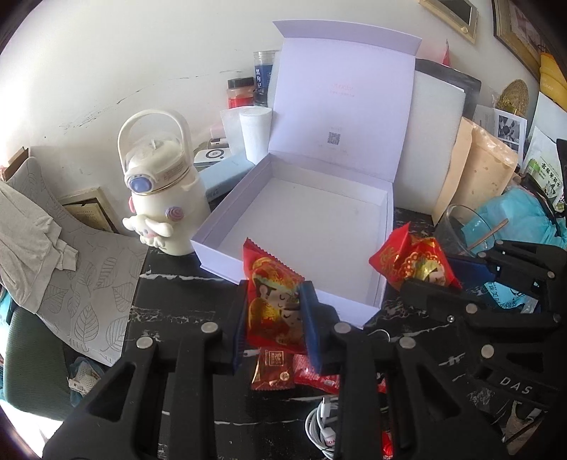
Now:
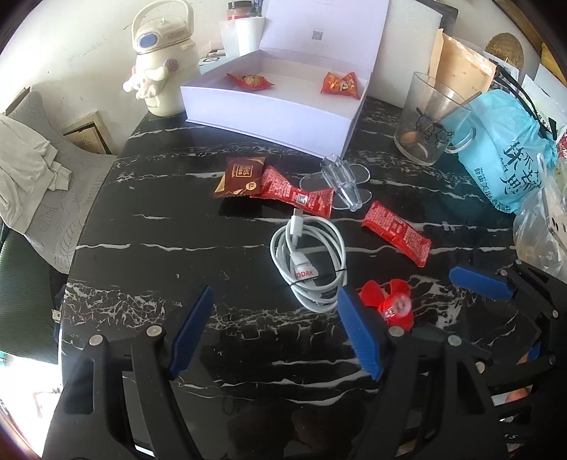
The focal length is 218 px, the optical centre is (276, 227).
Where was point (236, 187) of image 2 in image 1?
[271, 377]
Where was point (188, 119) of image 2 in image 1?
[202, 266]
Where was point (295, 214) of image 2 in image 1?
[324, 402]
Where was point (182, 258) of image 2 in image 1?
[231, 431]
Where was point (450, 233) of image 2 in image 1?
[454, 366]
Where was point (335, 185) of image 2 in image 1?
hidden
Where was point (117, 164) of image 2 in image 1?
[136, 315]
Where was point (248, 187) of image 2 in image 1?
[282, 377]
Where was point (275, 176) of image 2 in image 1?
[305, 363]
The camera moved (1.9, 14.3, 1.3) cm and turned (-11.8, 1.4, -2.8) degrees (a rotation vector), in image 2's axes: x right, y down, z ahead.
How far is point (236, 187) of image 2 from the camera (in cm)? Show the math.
Same point in image 1: (271, 377)
Lens distortion: too large to triangulate
Depth by eye ≈ 19.0 cm
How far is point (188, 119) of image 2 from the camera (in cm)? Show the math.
Same point in image 1: (202, 266)
Lens distortion: too large to triangulate
Depth by eye ≈ 26.6 cm
